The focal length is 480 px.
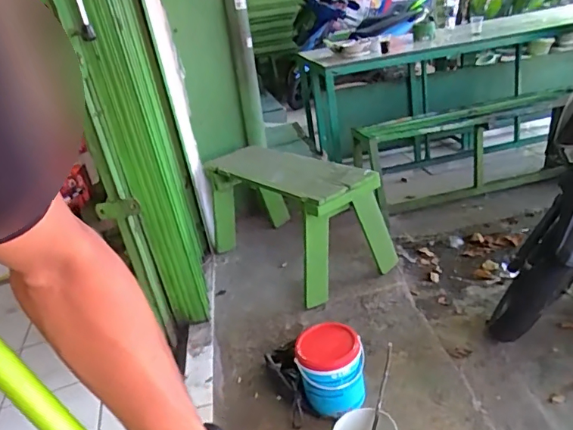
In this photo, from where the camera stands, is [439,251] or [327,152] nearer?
[439,251]

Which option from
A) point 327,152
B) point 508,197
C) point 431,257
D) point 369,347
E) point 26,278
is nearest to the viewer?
point 26,278

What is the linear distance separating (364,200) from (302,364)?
0.590 m

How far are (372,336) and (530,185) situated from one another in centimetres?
128.0

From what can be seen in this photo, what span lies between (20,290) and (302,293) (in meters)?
1.362

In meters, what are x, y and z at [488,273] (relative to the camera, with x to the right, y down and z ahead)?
(0.787, 0.228, 1.835)

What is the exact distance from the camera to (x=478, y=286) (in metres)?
1.779

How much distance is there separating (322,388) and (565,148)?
903 mm

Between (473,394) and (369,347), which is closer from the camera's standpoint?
(473,394)

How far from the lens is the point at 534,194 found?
2199mm

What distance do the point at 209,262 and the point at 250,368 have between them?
0.629 meters

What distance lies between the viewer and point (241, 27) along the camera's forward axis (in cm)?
219.9

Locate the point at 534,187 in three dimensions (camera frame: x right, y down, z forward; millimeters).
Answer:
(1197, -133, 2264)

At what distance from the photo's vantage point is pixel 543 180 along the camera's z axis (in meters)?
2.331

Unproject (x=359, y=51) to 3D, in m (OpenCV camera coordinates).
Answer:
(0.388, -0.871, 2.528)

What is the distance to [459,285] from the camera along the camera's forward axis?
179.5 cm

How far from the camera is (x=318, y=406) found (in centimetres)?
128.8

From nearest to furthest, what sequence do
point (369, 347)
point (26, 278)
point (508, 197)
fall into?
point (26, 278)
point (369, 347)
point (508, 197)

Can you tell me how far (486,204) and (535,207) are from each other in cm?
22.4

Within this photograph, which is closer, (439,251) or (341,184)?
(341,184)

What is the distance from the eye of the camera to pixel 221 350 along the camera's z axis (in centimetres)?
158.6

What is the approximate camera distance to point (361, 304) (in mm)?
1651

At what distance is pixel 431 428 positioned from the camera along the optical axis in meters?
1.224
